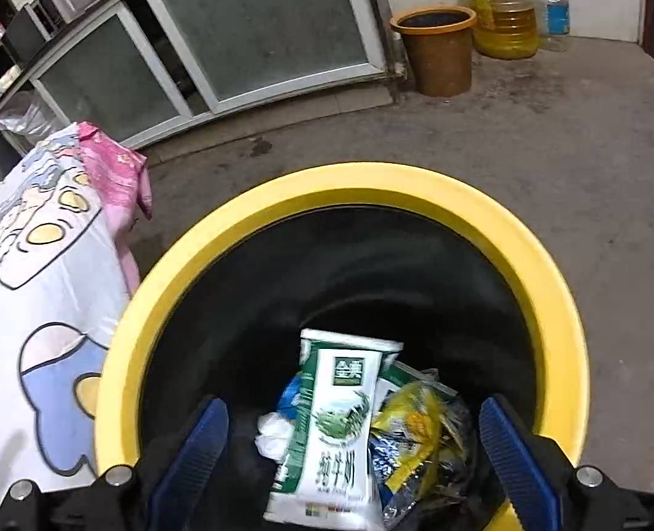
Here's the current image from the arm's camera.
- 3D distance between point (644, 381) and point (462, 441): 19.9in
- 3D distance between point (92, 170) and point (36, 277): 13.4in
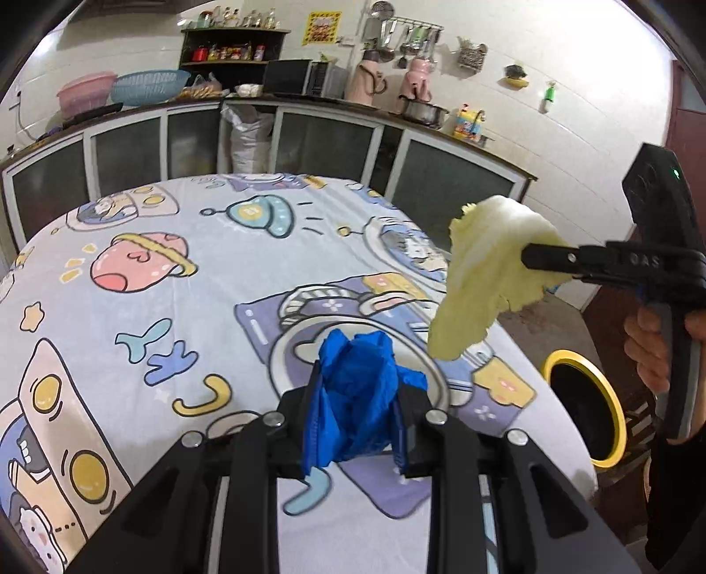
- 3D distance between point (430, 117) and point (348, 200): 36.7in
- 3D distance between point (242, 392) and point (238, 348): 1.9in
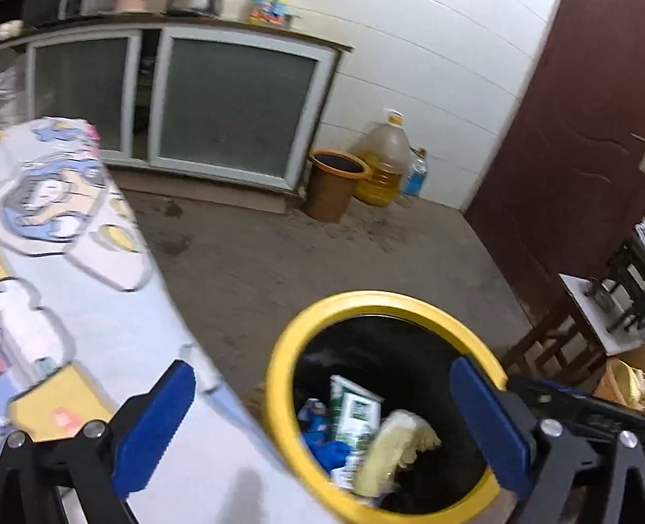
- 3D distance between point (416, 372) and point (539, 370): 42.0in
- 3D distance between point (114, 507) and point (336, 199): 53.1in
